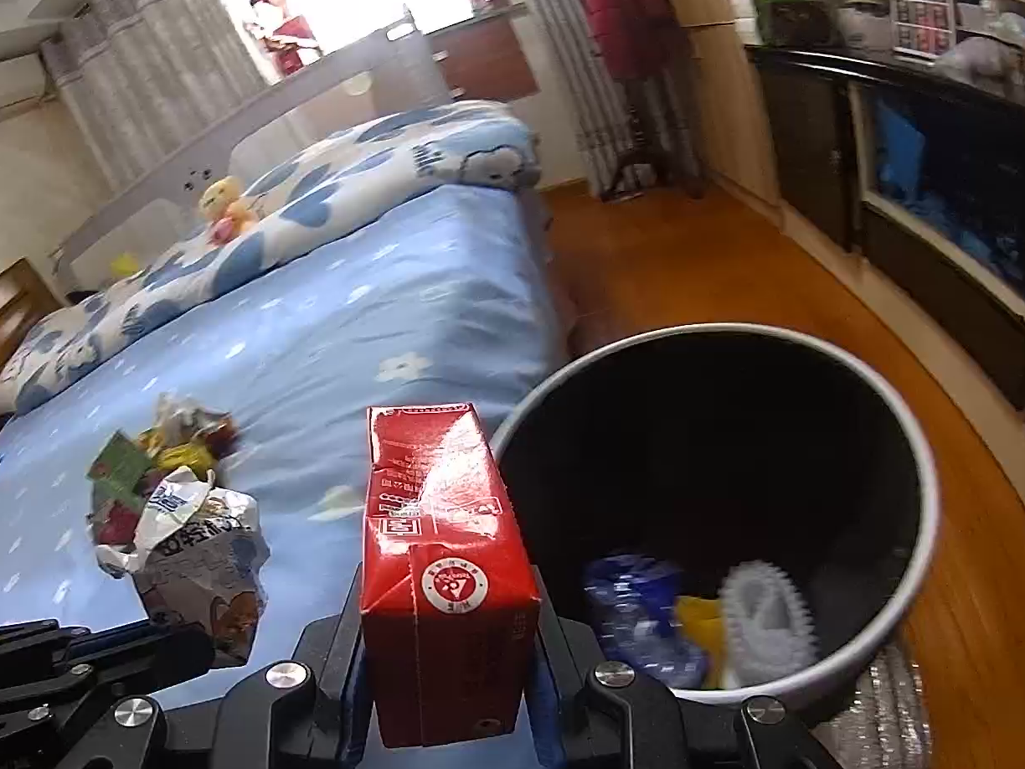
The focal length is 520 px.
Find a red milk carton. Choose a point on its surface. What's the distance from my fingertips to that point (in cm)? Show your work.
Where the fingertips would meet: pixel (446, 588), depth: about 12.9 cm
Red milk carton: pixel (442, 540), depth: about 9.7 cm
Ahead = object depth - fingertip depth = 9.7 - 12.9 = -3.2 cm
Right of the fingertips: about -0.1 cm
Down from the fingertips: about -1.9 cm
Straight-line distance = sqrt(ahead^2 + right^2 + down^2) = sqrt((-3.2)^2 + (-0.1)^2 + (-1.9)^2) = 3.7 cm
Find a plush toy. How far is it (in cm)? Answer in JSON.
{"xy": [224, 201], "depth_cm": 117.5}
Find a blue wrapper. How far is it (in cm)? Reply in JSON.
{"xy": [626, 599], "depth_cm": 25.4}
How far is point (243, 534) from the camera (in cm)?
16.3
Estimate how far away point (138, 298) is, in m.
1.22
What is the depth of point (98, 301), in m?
1.55
